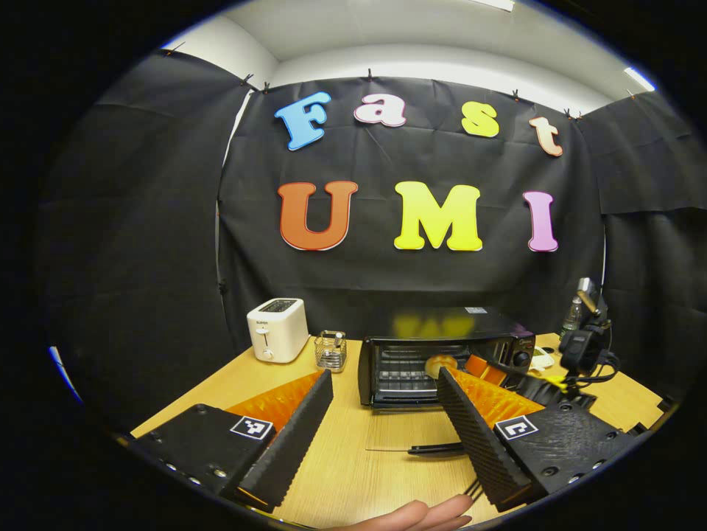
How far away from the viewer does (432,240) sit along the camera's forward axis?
805 mm

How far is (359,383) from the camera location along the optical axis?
0.384m

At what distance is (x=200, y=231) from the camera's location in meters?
0.761

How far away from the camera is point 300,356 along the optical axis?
0.616 metres

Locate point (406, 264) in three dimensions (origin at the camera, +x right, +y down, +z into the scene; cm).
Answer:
(18.5, -0.5, 81.4)

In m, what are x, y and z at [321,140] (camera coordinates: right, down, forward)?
(-0.154, -0.592, 0.858)

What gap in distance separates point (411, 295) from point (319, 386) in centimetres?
72.9

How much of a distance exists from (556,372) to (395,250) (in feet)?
2.258

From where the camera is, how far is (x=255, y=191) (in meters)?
0.857

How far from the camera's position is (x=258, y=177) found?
2.813ft

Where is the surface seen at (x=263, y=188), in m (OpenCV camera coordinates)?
(-0.376, -0.351, 0.864)

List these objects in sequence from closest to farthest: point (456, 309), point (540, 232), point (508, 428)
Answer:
point (508, 428) → point (456, 309) → point (540, 232)

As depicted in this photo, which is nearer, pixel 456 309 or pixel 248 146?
pixel 456 309

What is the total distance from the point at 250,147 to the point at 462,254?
102.0cm

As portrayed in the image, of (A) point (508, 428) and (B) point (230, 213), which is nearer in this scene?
(A) point (508, 428)

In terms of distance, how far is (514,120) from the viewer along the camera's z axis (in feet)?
2.355

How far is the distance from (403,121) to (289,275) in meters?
0.858

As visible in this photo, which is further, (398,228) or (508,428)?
(398,228)

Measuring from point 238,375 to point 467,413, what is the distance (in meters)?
0.583

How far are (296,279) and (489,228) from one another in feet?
2.509

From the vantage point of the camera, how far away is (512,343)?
325mm

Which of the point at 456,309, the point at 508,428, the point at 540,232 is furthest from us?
the point at 540,232

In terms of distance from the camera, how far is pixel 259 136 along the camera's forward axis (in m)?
0.853
